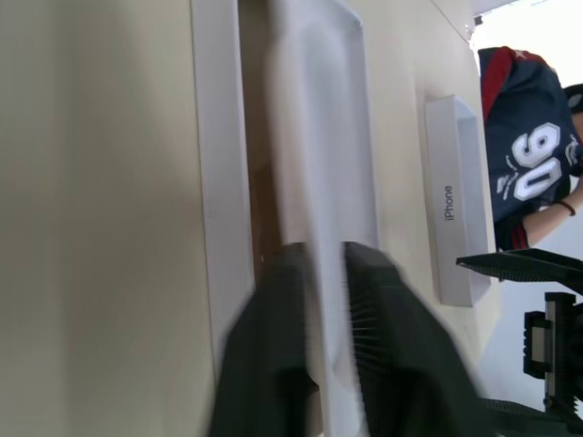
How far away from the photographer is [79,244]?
0.317ft

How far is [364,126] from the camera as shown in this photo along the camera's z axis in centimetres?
18.1

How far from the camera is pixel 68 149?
0.316ft

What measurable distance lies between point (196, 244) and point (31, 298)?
50 millimetres

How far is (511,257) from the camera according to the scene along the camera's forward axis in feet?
0.658

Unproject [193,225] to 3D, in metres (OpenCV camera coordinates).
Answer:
(-0.033, 0.002, 0.125)

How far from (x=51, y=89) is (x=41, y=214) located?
32 mm

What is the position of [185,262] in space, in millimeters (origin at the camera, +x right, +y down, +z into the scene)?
(-35, 15, 121)

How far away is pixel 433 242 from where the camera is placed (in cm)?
35.5

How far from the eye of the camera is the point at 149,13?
0.382ft

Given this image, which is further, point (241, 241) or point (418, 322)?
point (241, 241)

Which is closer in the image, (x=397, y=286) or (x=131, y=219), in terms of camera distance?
(x=397, y=286)

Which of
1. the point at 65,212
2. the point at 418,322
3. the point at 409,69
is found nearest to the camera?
the point at 418,322

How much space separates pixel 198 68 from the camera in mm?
128

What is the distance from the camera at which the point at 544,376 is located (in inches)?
7.89

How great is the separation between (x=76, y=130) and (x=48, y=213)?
24mm

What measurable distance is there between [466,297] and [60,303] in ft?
1.109
